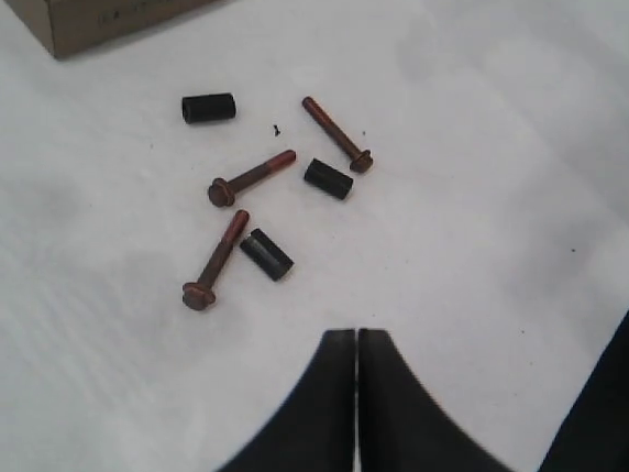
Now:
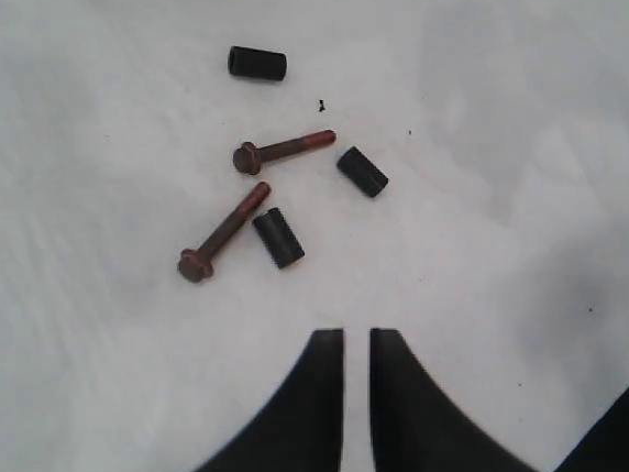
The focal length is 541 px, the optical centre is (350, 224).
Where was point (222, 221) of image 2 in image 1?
[212, 252]
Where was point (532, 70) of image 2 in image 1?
[461, 52]
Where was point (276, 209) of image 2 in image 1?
[258, 230]
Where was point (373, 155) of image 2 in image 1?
[334, 162]
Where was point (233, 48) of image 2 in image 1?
[184, 100]
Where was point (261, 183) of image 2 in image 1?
[238, 211]
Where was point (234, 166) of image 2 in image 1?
[211, 202]
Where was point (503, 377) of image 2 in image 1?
[504, 330]
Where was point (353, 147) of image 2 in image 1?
[314, 160]
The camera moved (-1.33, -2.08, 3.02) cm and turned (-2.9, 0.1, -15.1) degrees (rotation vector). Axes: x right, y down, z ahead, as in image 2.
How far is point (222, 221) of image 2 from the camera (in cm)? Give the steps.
Same point in image 1: (212, 252)
Lens distortion: small
With the camera's turn undone = (212, 252) rotated by (2.9, -0.1, 15.1) degrees = (212, 188)
Shift in y = 188 - 221 = -33 px
Pixels from centre = 188 - 224 = -36 px
Depth = (focal length × move down - pixels from centre × move ahead) / shift = (541 × (-2.08) - (-36) × 3.02) / (-33) = (-1125.28 - (-108.72)) / (-33) = -1016.56 / (-33) = 30.8 cm
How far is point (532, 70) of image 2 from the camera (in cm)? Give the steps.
Same point in image 1: (461, 52)
Lens distortion: small
With the camera's turn undone = (461, 52) rotated by (2.9, -0.1, 15.1) degrees = (507, 57)
Shift in x = 507 - 532 = -25 px
Pixels from centre = 507 - 350 = 157 px
Depth = (focal length × move right - pixels from centre × move ahead) / shift = (541 × (-1.33) - 157 × 3.02) / (-25) = (-719.53 - 474.14) / (-25) = -1193.67 / (-25) = 47.7 cm
